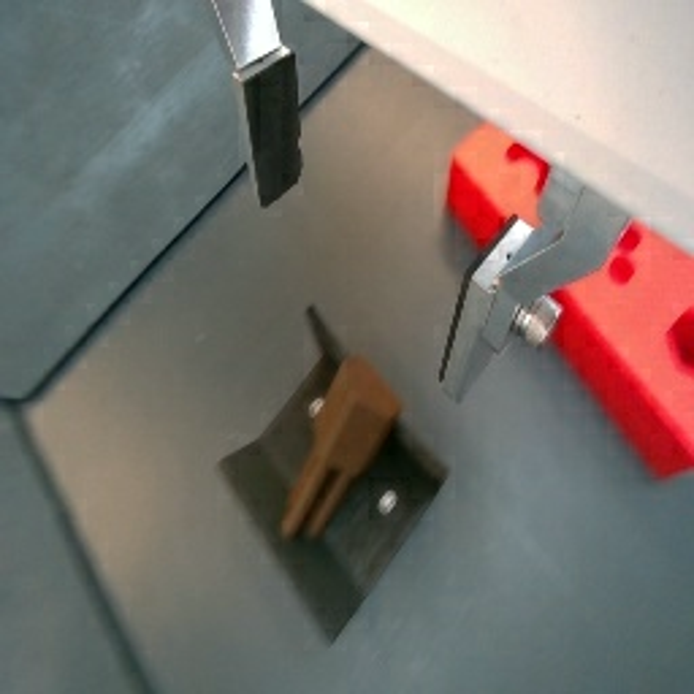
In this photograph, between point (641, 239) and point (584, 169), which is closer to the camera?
point (584, 169)

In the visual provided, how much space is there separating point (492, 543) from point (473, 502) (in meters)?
0.024

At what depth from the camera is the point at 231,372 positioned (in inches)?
14.09

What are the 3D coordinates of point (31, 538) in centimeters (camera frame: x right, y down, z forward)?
(-23.4, 10.9, 31.8)

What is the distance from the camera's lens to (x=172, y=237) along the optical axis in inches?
15.53

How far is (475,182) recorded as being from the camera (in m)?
0.323

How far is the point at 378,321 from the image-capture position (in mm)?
355

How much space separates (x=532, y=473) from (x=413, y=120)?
0.861 ft

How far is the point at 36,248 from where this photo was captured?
1.166 feet

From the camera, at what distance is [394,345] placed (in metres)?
0.347

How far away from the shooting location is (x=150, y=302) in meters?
0.387

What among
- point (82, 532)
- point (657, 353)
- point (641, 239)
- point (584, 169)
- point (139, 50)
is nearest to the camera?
point (584, 169)

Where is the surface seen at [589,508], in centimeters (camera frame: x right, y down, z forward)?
(17.7, 8.6, 29.7)

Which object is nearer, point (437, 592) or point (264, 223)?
point (437, 592)

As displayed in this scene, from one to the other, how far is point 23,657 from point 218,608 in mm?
123

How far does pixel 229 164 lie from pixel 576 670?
0.410 metres

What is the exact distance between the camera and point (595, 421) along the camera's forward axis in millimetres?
312

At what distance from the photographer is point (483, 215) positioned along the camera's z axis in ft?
1.094

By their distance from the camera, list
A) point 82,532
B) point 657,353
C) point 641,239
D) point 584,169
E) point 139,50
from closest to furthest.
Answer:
point 584,169 < point 657,353 < point 641,239 < point 82,532 < point 139,50

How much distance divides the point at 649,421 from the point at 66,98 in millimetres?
477

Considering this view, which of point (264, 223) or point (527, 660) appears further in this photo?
point (264, 223)

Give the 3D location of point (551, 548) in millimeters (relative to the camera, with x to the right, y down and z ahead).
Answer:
(148, 106, 293)

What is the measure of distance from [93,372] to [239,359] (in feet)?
0.445
